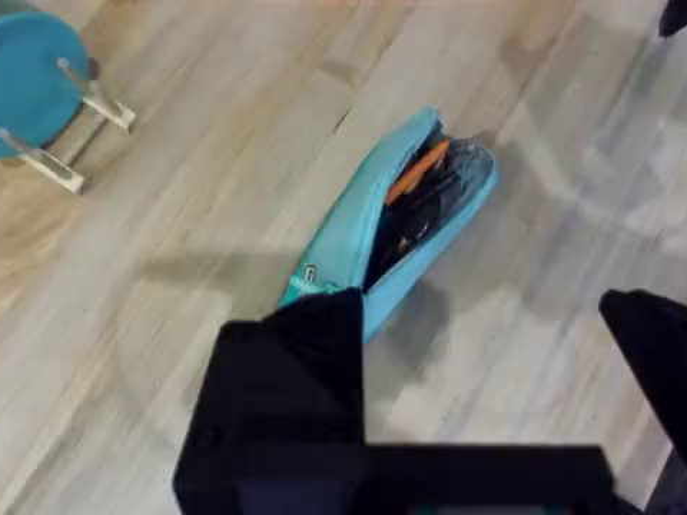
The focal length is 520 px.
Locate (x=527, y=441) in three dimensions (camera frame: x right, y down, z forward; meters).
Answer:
(0.173, 0.173, 0.482)

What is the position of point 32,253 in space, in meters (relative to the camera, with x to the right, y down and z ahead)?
(-0.255, -0.003, 0.439)

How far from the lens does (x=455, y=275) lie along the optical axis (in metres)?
0.490

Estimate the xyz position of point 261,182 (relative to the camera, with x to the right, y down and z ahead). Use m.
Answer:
(-0.073, -0.067, 0.472)

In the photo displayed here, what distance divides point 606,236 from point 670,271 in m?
0.080

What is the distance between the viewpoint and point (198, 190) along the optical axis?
46.3cm

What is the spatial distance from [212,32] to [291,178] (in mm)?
150

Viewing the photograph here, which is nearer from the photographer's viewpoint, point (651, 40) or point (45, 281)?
point (45, 281)

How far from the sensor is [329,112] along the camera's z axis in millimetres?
488

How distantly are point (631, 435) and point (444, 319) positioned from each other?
0.221m

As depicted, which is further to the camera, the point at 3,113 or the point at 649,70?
the point at 649,70

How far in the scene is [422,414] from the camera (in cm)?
47.1

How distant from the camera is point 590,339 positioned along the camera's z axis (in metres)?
0.502

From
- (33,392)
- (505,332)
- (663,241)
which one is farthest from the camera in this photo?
(663,241)

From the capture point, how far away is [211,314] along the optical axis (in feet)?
1.489

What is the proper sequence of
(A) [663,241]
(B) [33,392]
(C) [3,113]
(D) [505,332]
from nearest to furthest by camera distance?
(C) [3,113], (B) [33,392], (D) [505,332], (A) [663,241]

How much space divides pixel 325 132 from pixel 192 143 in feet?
0.390

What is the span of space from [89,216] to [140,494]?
0.233 m

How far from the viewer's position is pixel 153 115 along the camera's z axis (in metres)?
0.464

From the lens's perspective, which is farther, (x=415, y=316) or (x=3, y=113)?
(x=415, y=316)

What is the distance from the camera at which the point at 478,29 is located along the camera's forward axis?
1.699 feet

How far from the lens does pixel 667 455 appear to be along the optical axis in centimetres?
50.0

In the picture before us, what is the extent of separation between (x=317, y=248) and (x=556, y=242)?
244 millimetres
